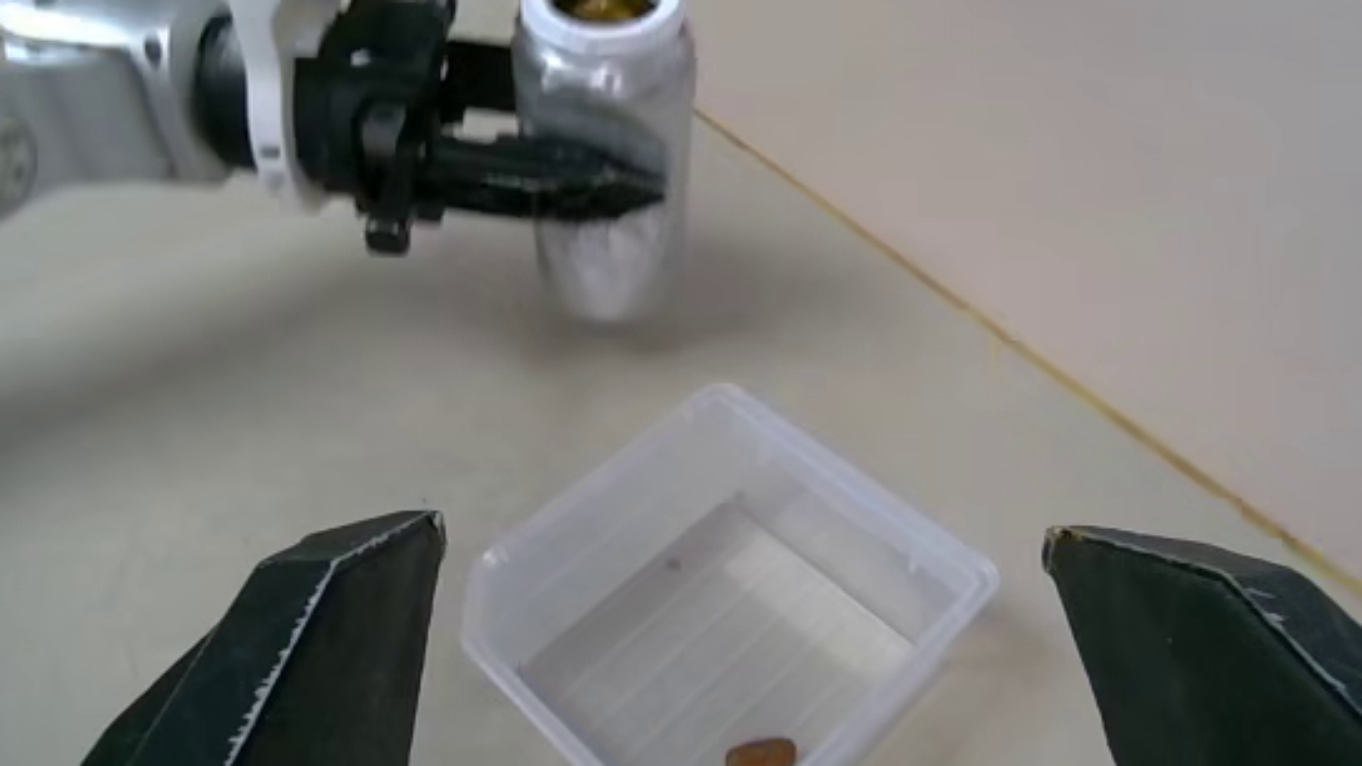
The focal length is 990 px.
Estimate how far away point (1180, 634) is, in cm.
7.9
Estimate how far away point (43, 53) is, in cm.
26.4
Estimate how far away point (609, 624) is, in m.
0.271
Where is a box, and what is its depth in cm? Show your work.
Position in the image: (732, 672)
Endpoints: (572, 764), (851, 466)
Apparent size = √((851 - 572)² + (764 - 466)²) = 408 px
Physical size ≈ 10.9 cm
Depth = focal length · physical size / apparent size = 990 · 10.9 / 408 = 26.4 cm
